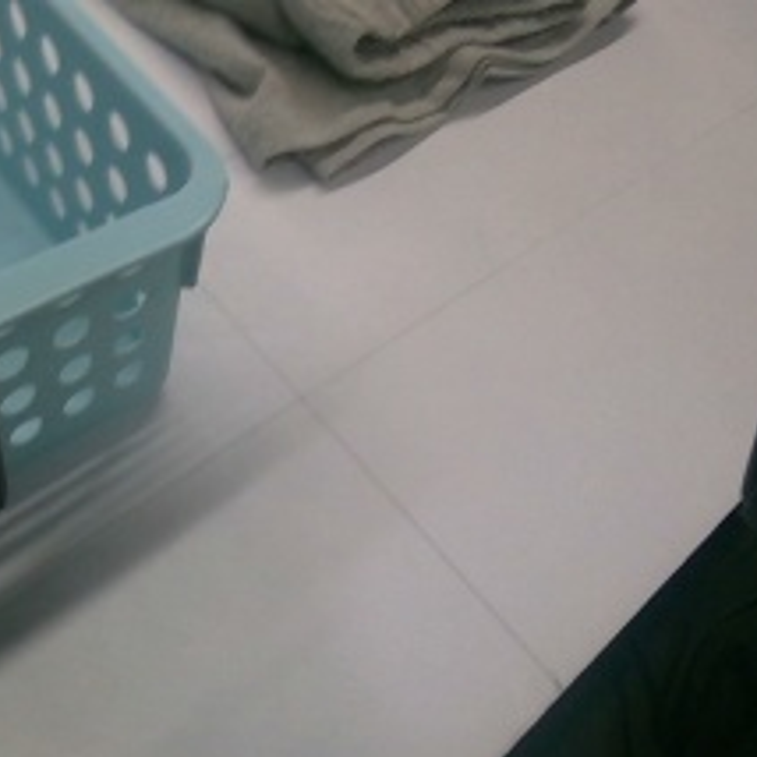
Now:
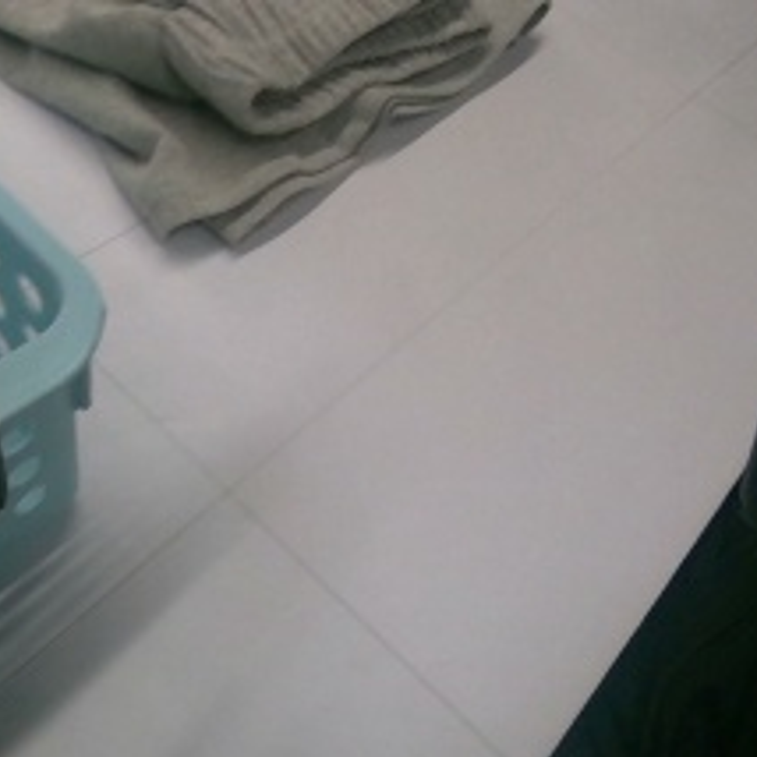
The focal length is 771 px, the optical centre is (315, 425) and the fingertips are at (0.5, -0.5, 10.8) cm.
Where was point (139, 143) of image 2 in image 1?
[245, 77]
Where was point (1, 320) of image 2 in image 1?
[120, 201]
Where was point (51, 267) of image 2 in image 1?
[182, 141]
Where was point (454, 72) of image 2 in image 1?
[547, 42]
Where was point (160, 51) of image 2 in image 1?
out of view
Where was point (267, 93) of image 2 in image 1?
[369, 39]
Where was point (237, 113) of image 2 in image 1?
[339, 57]
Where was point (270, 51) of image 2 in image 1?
[375, 2]
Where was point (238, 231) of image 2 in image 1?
[329, 168]
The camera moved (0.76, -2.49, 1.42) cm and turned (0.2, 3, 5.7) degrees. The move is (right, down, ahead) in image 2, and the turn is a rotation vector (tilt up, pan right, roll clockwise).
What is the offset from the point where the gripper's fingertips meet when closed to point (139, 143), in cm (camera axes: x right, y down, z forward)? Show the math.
Match in image 1: (245, 77)
Lens distortion: small
Without the rotation = (245, 77) rotated by (-0.2, -3, -5.7) degrees = (170, 88)
Parallax in y = 88 - 143 = -55 px
Pixels from centre = 88 - 425 = -337 px
Depth = (focal length * move down - pixels from centre * move ahead) / parallax = (771 * (-2.49) - (-337) * 1.42) / (-55) = (-1919.79 - (-478.54)) / (-55) = -1441.25 / (-55) = 26.2 cm
Right of the camera = (x - centre x) * depth / focal length = (139 - 315) * 26.2 / 771 = -6.0 cm
Down from the camera = (y - centre y) * depth / focal length = (143 - 425) * 26.2 / 771 = -9.6 cm
Offset = (right, down, depth) - fingertips = (-6.0, -9.6, 26.2) - (0.5, -0.5, 10.8) = (-6.5, -9.1, 15.4) cm
Between the fingers? no
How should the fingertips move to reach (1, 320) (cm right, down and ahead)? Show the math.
Match in image 1: (120, 201)
Lens distortion: small
Without the rotation = (120, 201) rotated by (-0.2, -3, -5.7) degrees = (55, 223)
Parallax in y = 223 - 320 = -97 px
Pixels from centre = 223 - 425 = -202 px
Depth = (focal length * move down - pixels from centre * move ahead) / parallax = (771 * (-2.49) - (-202) * 1.42) / (-97) = (-1919.79 - (-286.84)) / (-97) = -1632.95 / (-97) = 16.8 cm
Right of the camera = (x - centre x) * depth / focal length = (1 - 315) * 16.8 / 771 = -6.8 cm
Down from the camera = (y - centre y) * depth / focal length = (320 - 425) * 16.8 / 771 = -2.3 cm
Offset = (right, down, depth) - fingertips = (-6.8, -2.3, 16.8) - (0.5, -0.5, 10.8) = (-7.3, -1.8, 6.0) cm
Between the fingers? no
